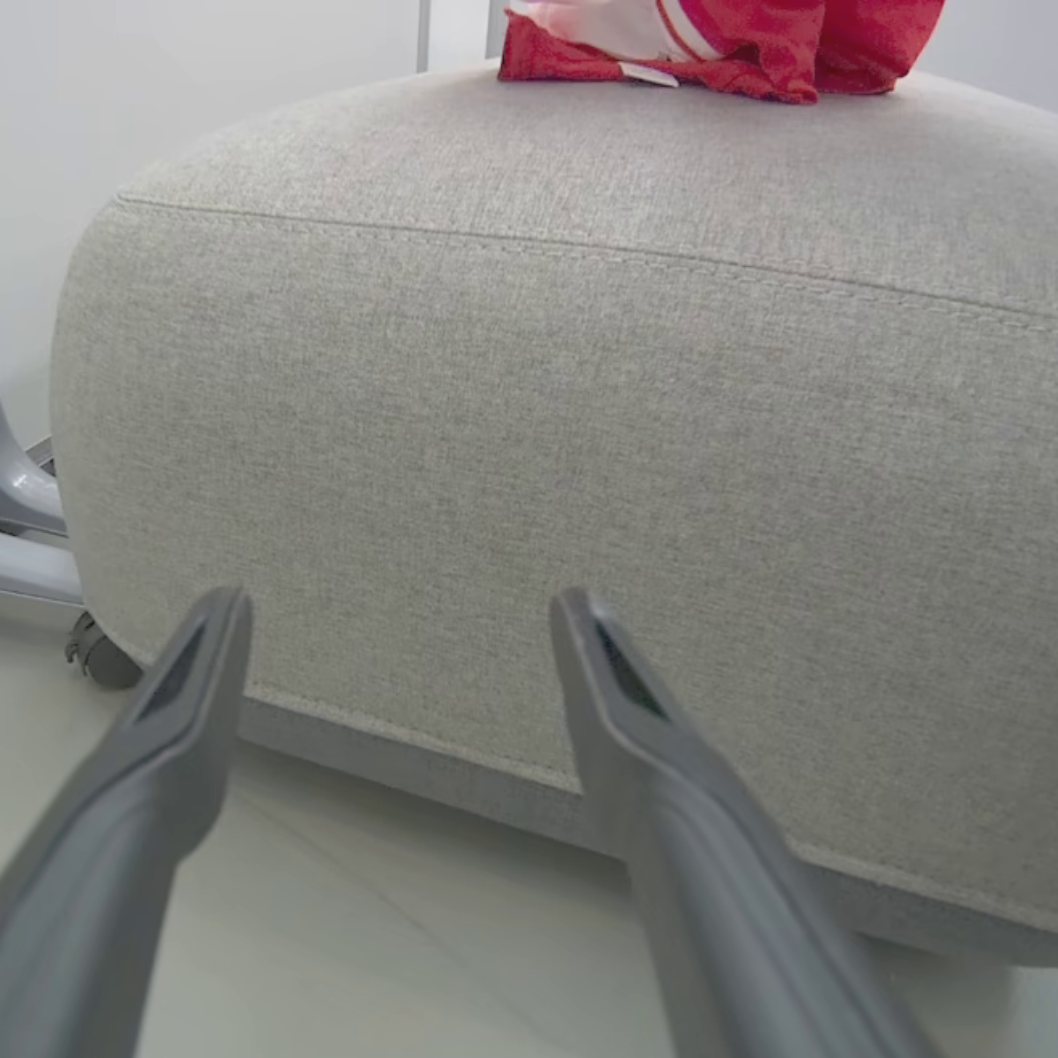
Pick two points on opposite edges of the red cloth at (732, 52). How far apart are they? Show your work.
Actual size: about 17.1 cm
Opposite edges: (504, 52), (918, 52)
Size in the image = 918 - 504 = 414 px
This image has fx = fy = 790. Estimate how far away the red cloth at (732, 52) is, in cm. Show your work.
Depth = focal length * actual size / size in the image = 790 * 17.1 / 414 = 32.6 cm
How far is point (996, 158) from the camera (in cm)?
27.4
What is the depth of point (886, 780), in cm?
28.0
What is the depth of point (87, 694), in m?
0.54
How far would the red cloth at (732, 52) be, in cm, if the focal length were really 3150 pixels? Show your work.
Depth = focal length * actual size / size in the image = 3150 * 17.1 / 414 = 130.1 cm
